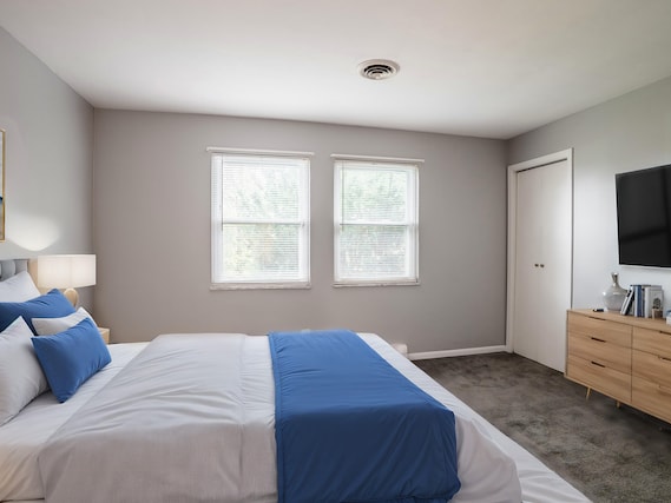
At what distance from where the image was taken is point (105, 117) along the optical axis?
376 cm

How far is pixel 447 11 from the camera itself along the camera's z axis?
2.18 m

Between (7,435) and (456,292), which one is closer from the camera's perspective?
(7,435)

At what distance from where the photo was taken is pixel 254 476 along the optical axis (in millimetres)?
1425

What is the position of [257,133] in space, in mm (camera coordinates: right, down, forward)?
(-798, -1213, 4021)

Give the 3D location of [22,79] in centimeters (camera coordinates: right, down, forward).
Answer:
(-210, -116, 265)

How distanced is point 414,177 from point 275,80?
6.55ft

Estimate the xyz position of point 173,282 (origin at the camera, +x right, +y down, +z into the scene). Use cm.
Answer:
(-160, 30, 390)

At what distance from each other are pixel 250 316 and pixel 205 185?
141cm

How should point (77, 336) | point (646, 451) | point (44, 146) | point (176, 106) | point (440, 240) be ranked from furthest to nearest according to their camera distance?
point (440, 240), point (176, 106), point (44, 146), point (646, 451), point (77, 336)

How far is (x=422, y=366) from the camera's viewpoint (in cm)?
417

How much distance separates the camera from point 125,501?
136 centimetres

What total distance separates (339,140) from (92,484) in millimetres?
3607

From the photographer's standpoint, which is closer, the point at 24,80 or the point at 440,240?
the point at 24,80

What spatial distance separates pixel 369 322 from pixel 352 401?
2.71m

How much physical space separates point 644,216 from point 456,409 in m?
2.51

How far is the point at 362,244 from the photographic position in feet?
14.2

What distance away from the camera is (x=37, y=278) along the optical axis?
2724mm

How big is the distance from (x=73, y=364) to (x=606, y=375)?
349cm

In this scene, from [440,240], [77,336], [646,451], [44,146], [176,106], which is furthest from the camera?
[440,240]

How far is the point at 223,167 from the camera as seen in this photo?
3.99 metres

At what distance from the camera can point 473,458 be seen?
157cm

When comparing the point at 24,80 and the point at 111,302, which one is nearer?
the point at 24,80
